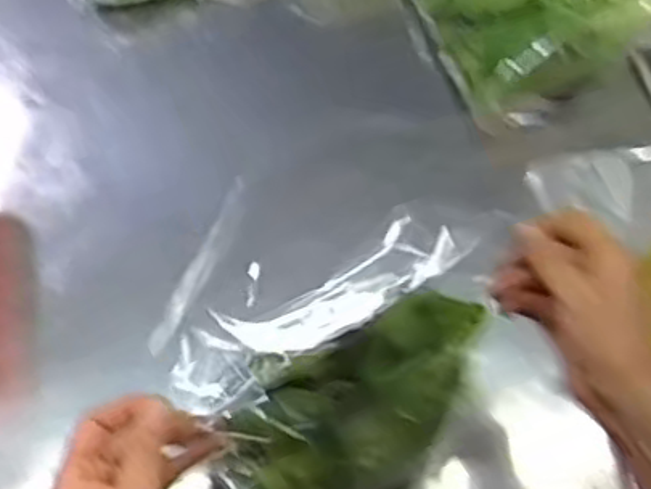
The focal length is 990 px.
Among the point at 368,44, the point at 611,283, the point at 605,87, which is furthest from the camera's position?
the point at 368,44

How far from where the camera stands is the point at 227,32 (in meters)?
0.852

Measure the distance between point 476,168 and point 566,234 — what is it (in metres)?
0.230

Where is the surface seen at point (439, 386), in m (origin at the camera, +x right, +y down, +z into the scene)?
(0.063, 0.078, 0.544)

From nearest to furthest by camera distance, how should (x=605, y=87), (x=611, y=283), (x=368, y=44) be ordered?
(x=611, y=283) → (x=605, y=87) → (x=368, y=44)

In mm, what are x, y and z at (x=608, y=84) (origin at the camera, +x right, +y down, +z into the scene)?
(213, -121, 743)

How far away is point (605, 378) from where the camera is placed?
1.703 ft

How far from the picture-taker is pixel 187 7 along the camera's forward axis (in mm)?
842

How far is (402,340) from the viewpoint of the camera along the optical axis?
52.5 cm

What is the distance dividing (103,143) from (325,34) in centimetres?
21.3

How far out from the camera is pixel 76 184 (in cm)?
78.5

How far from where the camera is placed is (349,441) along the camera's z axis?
53.9 cm

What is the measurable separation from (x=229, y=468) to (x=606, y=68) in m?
0.422

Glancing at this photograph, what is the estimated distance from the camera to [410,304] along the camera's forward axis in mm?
541

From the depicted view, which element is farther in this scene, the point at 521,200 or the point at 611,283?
the point at 521,200

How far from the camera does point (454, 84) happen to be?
2.531ft

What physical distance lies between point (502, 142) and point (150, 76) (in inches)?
11.85

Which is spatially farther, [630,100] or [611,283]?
[630,100]

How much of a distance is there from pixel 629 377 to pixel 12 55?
599 millimetres

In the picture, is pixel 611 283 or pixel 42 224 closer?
pixel 611 283

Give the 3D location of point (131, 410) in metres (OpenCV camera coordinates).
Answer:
(-0.099, 0.084, 0.502)

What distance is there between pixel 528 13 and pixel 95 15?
0.355m

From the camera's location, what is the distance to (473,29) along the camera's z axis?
73.8cm
